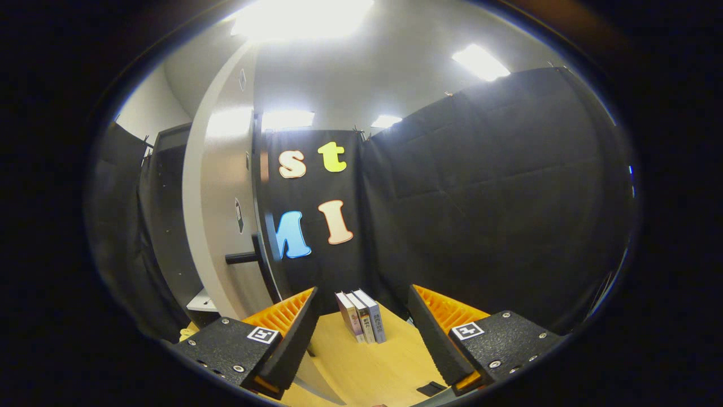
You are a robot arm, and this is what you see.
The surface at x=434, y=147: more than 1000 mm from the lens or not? no
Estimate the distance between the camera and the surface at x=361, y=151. 1270 mm
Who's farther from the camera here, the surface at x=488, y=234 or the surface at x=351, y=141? the surface at x=351, y=141
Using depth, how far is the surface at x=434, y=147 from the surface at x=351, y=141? 718 mm
